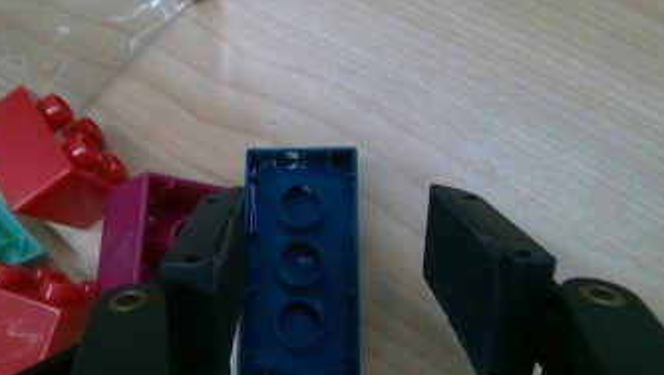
Which object, the spot at 279,207 or the spot at 309,86, has more distance to the camera? Answer in JSON. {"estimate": "spot at 309,86"}
What's the z-distance of the spot at 462,74 from the camera? In cm, please. Answer in JSON. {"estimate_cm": 14.1}
dist the spot at 515,108 to the spot at 498,133? In cm, please. Answer in JSON. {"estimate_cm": 1.0}
